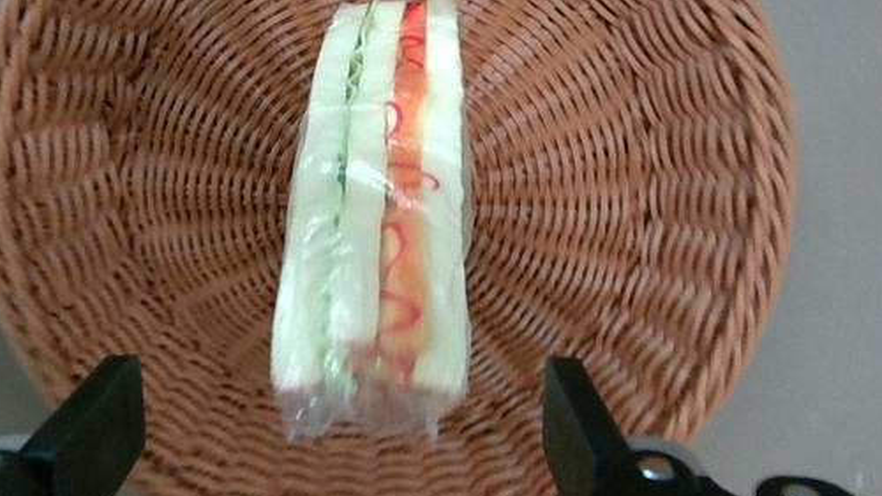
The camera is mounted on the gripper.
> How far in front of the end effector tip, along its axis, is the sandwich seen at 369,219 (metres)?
0.034 metres
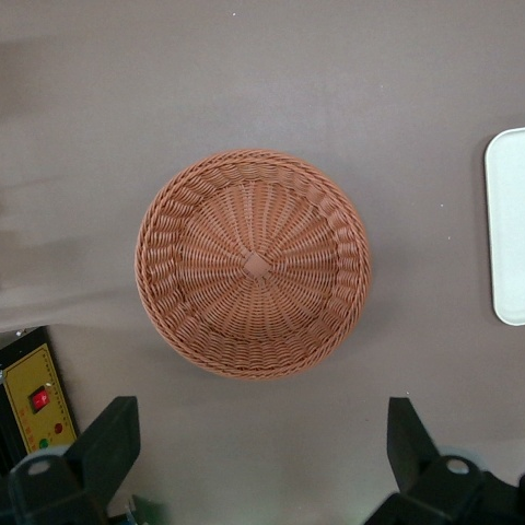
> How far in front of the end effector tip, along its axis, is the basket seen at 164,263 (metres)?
0.395 metres
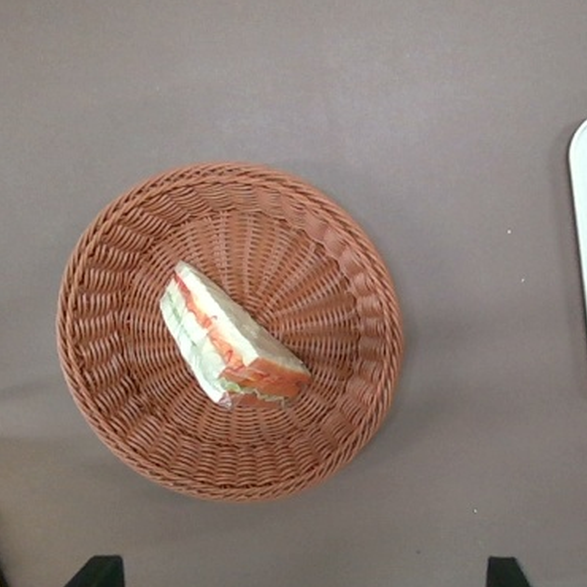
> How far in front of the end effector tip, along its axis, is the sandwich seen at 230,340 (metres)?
0.308 metres
